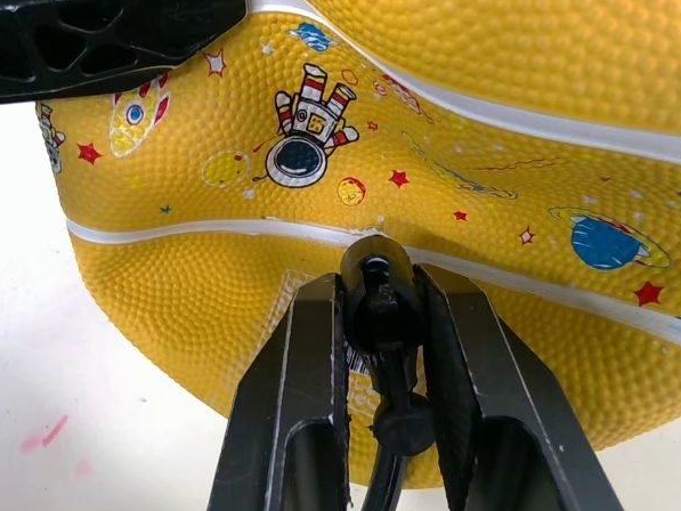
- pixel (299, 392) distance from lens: 0.06 meters
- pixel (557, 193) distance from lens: 0.09 meters
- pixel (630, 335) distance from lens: 0.09 meters
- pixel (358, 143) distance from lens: 0.11 meters
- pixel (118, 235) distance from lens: 0.12 meters
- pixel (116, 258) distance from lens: 0.12 meters
